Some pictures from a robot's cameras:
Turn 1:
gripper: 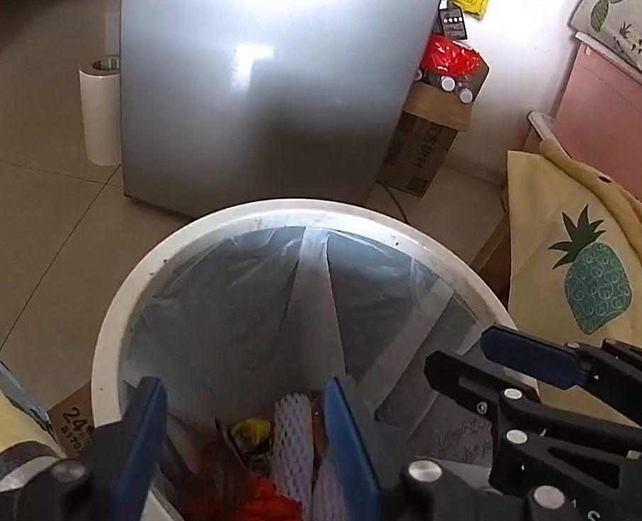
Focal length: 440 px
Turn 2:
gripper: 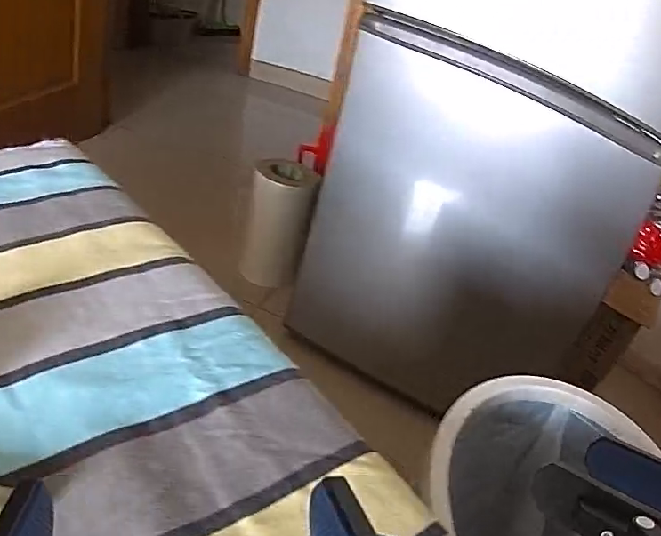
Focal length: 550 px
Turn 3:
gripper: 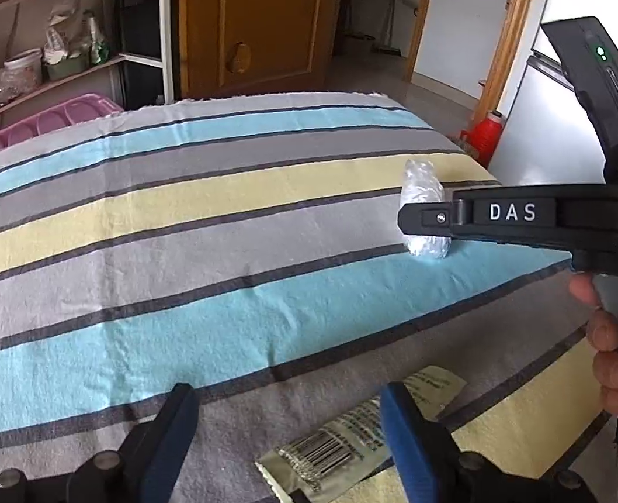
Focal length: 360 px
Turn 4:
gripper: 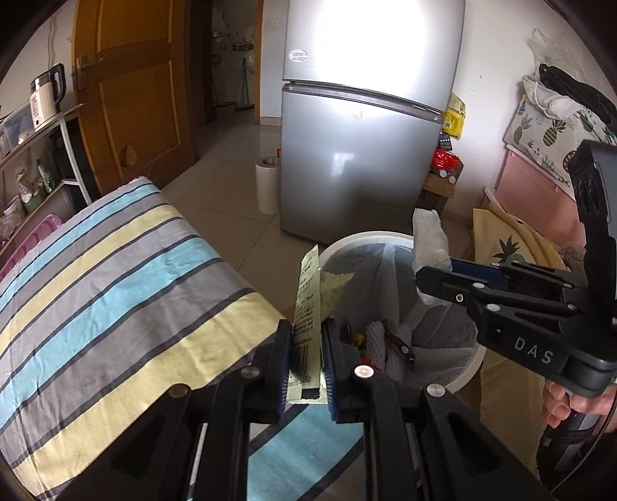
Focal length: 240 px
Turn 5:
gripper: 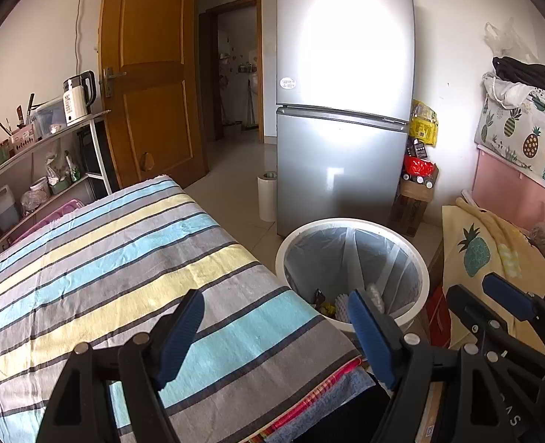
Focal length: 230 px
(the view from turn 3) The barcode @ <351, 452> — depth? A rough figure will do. 5 inches
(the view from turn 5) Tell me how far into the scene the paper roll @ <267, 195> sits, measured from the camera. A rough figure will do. 46 inches
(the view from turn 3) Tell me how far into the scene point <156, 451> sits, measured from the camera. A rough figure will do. 3 inches
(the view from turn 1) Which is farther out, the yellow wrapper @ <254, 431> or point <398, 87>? Point <398, 87>
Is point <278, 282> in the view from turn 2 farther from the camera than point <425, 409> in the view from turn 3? Yes
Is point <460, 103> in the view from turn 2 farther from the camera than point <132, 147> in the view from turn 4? No
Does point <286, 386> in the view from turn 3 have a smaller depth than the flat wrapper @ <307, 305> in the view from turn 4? No
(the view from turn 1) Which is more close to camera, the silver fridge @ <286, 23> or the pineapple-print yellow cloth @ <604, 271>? The pineapple-print yellow cloth
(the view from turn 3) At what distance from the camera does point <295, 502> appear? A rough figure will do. 4 inches
